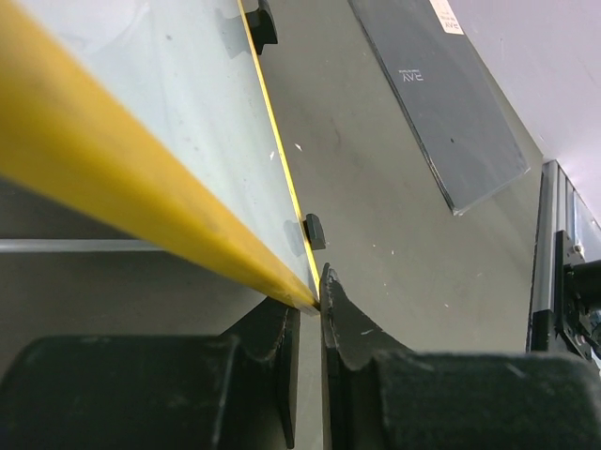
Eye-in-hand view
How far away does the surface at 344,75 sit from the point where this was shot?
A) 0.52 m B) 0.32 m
B
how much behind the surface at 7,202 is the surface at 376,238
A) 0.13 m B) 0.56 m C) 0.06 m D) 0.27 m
A
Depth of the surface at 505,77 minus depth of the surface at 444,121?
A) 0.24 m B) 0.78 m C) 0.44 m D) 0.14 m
A
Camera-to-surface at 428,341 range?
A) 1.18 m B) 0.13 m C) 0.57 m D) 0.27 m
D
